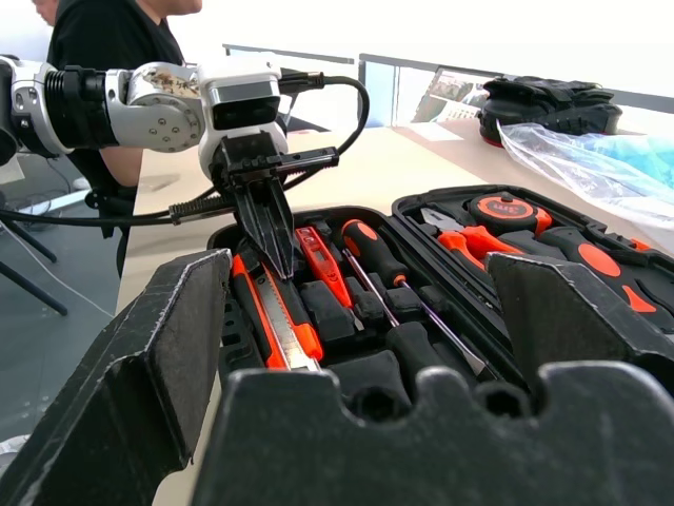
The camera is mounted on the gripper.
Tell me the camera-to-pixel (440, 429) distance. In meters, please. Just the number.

0.044

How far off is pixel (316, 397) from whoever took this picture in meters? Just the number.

0.048

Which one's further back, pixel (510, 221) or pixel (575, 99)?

pixel (575, 99)

